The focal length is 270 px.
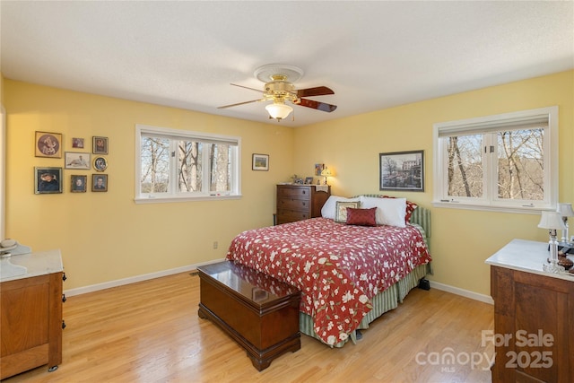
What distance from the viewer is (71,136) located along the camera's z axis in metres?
3.17

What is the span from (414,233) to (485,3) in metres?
2.32

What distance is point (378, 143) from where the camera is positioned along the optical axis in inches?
161

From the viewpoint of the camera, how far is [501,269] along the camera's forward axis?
1791 millimetres

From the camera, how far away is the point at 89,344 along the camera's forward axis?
226 cm

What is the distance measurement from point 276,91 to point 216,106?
158cm

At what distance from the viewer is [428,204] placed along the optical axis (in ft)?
11.8

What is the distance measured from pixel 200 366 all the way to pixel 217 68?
2.52 m

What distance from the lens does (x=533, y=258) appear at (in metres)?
1.90

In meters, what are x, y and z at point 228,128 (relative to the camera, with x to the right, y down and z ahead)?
(-0.98, -1.04, 4.49)

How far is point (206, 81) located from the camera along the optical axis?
2885 mm

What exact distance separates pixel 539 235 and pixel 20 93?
221 inches

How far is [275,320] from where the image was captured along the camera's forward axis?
206 centimetres

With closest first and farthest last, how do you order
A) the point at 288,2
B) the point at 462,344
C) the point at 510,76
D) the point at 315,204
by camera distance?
1. the point at 288,2
2. the point at 462,344
3. the point at 510,76
4. the point at 315,204

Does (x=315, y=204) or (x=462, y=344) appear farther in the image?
(x=315, y=204)

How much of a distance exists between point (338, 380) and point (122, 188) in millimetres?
3314

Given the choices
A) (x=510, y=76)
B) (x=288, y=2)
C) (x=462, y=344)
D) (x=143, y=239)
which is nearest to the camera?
(x=288, y=2)

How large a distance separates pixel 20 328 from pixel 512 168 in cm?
464

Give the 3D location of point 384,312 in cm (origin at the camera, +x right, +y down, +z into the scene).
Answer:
(98, 122, 272)

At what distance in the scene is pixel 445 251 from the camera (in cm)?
342

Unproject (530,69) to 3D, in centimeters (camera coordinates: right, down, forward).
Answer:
(232, -116, 258)

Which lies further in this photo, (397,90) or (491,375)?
(397,90)

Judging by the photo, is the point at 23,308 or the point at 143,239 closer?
the point at 23,308
